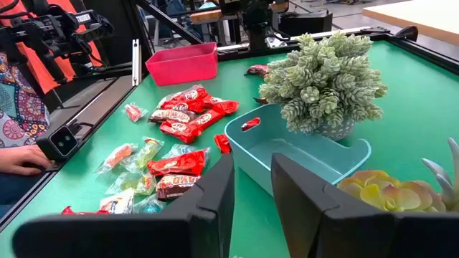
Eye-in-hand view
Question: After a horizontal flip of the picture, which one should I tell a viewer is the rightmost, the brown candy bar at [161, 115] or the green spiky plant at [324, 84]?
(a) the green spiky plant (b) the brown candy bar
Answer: b

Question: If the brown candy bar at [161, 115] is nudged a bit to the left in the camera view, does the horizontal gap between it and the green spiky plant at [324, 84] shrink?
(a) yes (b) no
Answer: b

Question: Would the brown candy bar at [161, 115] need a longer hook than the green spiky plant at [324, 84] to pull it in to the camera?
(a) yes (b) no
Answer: a

